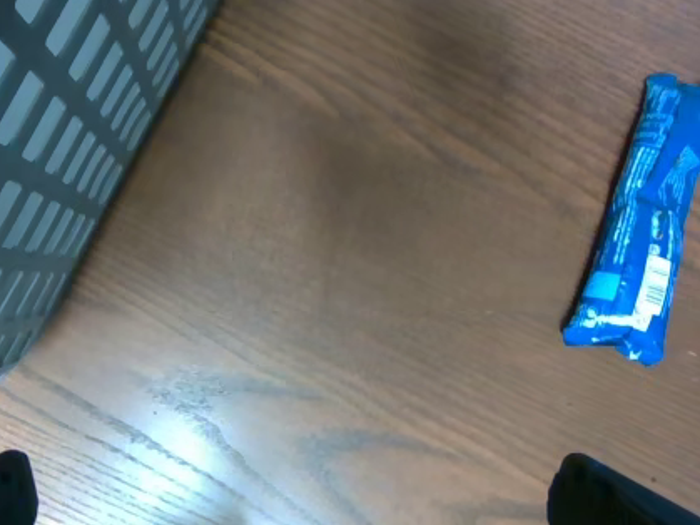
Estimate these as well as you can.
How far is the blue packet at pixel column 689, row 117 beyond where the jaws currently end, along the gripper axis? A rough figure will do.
12 in
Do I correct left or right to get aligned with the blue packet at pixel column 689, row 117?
Right
